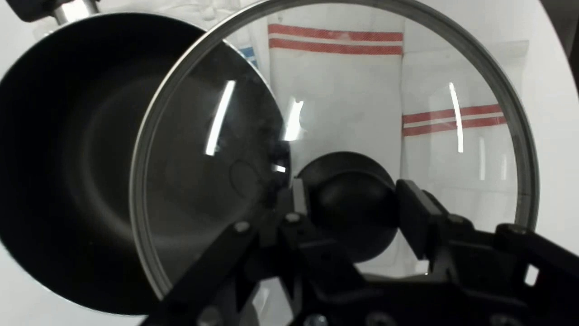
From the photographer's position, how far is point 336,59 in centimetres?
36.2

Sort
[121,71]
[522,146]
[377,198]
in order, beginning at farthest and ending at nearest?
1. [121,71]
2. [522,146]
3. [377,198]

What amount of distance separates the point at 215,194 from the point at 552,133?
16.00 inches

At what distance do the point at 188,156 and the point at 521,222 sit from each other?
21.3 cm

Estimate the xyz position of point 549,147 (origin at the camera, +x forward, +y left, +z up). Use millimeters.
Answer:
(398, -309, 21)

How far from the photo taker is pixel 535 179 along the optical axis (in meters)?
0.20

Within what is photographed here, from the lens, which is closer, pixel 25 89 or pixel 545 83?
pixel 25 89

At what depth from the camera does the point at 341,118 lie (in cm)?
37.1

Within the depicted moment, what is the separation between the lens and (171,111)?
0.20 meters

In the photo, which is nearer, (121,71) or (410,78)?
(121,71)

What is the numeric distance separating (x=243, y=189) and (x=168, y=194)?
4.8cm

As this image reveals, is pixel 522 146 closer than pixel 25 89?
Yes

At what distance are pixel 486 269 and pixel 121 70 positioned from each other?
1.128 ft

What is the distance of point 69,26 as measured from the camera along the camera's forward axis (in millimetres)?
257

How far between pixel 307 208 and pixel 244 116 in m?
0.10

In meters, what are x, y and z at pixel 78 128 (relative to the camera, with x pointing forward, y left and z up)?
(0.337, 0.215, 0.036)

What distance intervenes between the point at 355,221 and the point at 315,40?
0.845 feet

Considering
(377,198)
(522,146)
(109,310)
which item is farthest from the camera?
(109,310)

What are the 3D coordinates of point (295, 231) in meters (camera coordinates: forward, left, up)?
(0.118, -0.001, -0.024)

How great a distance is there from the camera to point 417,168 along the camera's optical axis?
385 mm

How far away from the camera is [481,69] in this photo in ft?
0.66

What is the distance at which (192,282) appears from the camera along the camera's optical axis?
9.2 cm

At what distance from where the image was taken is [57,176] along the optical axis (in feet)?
1.08
